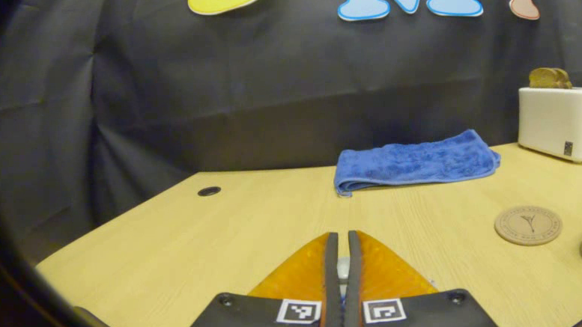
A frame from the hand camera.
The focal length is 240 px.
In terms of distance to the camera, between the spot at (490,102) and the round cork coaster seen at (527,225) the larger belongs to the spot at (490,102).
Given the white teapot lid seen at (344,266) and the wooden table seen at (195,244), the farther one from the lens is the wooden table.
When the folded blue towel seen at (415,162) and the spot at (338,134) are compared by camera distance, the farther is the spot at (338,134).
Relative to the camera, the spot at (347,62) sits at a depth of 49.0 cm.
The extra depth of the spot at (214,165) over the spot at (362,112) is 18.1 cm.
